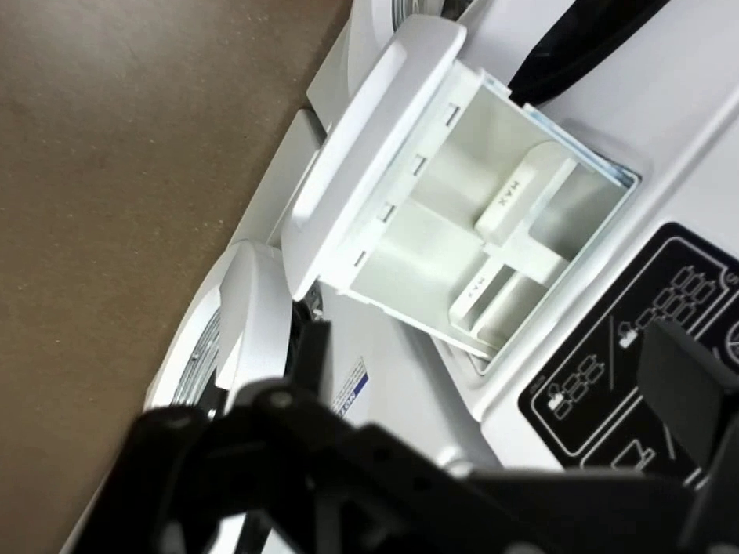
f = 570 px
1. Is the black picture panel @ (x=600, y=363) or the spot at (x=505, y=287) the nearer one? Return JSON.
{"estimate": "black picture panel @ (x=600, y=363)"}
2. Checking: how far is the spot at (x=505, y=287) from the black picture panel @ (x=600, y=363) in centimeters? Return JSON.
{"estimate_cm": 6.7}
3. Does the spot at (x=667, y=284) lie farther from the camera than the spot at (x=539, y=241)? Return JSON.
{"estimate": false}
